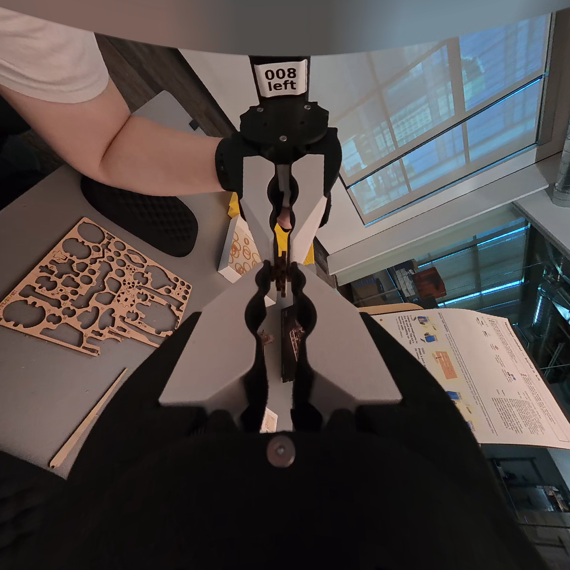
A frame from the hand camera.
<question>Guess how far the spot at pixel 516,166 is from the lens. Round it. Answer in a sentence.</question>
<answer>From the viewpoint of this photo, the spot at pixel 516,166 is 113 inches away.</answer>
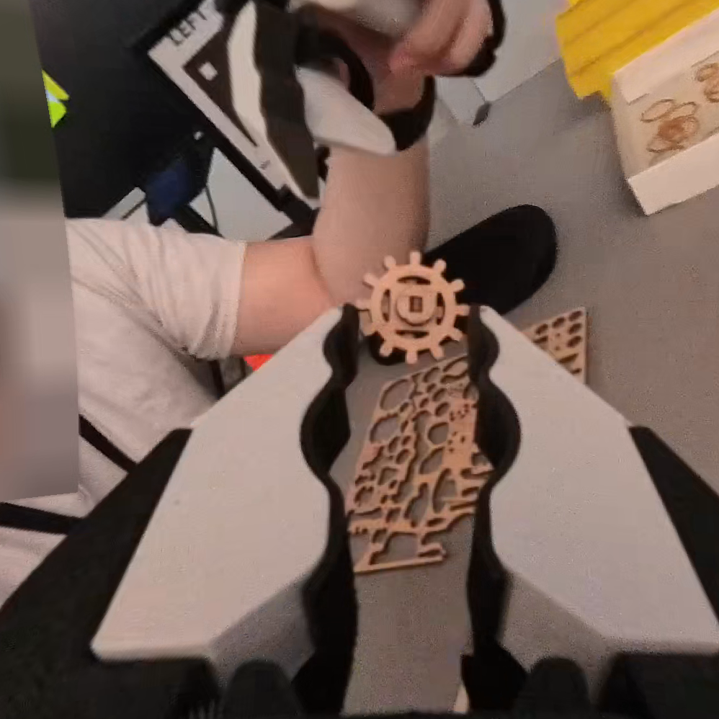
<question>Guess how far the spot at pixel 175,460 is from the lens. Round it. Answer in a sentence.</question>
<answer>From the viewpoint of this photo, the spot at pixel 175,460 is 4 inches away.</answer>
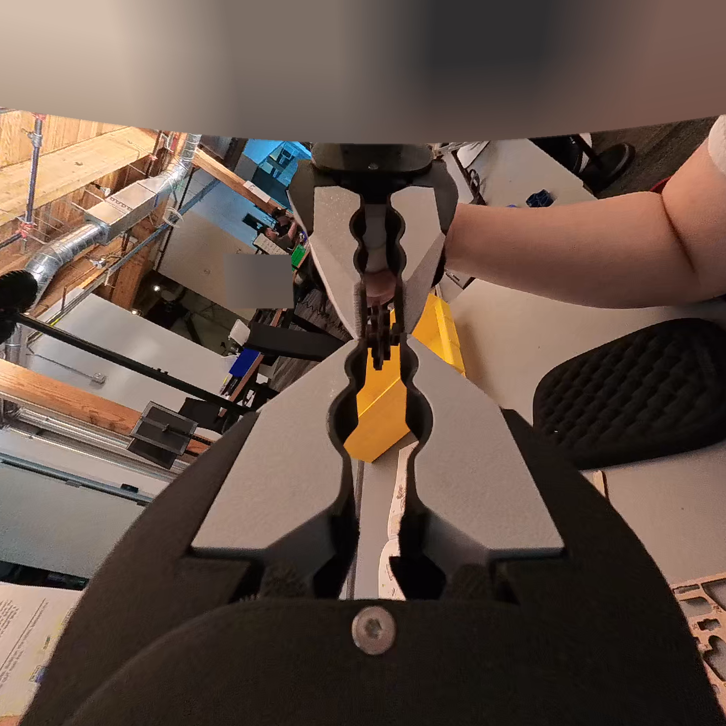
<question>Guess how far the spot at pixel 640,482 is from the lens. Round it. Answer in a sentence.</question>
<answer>From the viewpoint of this photo, the spot at pixel 640,482 is 12 inches away.</answer>
